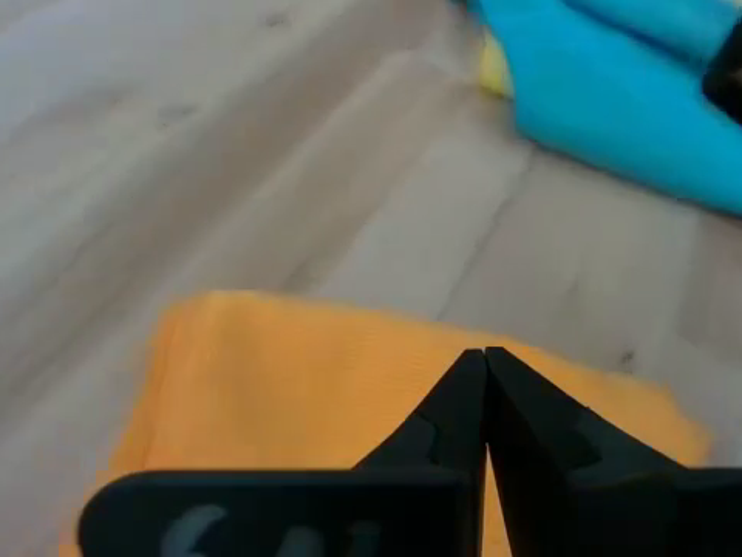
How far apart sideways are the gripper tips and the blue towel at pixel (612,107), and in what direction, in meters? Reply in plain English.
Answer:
The arm's lateral step to align the jaws with the blue towel at pixel (612,107) is 0.080 meters right.
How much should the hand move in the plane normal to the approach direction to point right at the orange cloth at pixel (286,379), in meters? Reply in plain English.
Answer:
To line the gripper up with the orange cloth at pixel (286,379) in its own frame, it should move 0.056 meters left and 0.026 meters down.
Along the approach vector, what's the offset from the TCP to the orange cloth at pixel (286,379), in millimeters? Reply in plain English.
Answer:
The approach-axis offset between the TCP and the orange cloth at pixel (286,379) is 39 millimeters.
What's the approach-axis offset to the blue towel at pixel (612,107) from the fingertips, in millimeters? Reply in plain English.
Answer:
The remaining forward travel before the fingers are even with the blue towel at pixel (612,107) is 171 millimeters.
